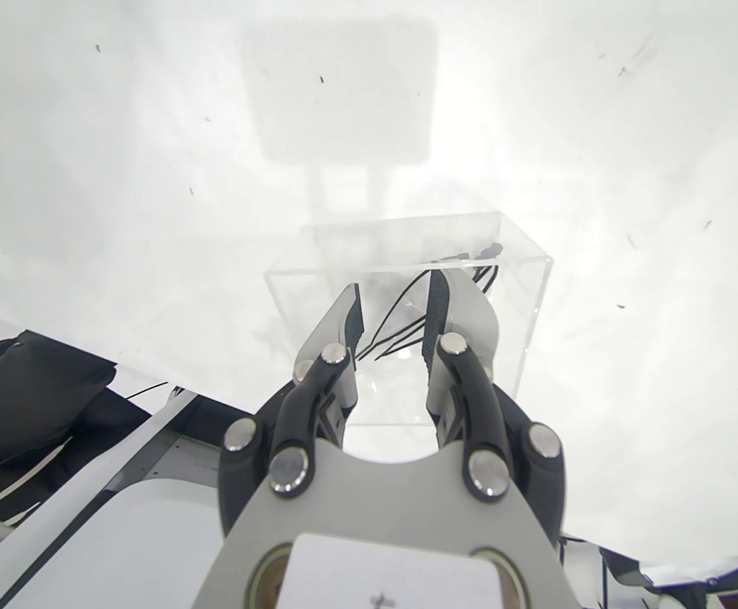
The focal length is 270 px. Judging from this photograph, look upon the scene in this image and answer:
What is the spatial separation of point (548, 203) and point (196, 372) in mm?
231

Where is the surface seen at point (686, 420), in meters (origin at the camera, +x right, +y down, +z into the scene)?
(0.217, 0.079, 0.166)

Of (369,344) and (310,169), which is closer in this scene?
(310,169)

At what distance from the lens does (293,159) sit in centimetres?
10.2

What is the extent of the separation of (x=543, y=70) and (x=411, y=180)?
54mm

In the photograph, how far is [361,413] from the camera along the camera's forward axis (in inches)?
7.84

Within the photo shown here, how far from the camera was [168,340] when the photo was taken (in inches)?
6.99

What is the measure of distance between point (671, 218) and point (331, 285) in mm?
152

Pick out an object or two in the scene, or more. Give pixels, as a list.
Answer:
- clear plastic box (523,298)

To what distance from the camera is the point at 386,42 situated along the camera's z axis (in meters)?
0.077

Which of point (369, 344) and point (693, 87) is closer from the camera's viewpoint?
point (693, 87)

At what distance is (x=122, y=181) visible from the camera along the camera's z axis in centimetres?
11.8

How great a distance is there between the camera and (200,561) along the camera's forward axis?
237mm

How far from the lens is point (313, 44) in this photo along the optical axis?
80 mm

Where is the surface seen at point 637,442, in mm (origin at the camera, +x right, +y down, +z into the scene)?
(200, 102, 186)

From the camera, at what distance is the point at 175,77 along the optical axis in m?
0.091

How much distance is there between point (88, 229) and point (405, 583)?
7.27 inches
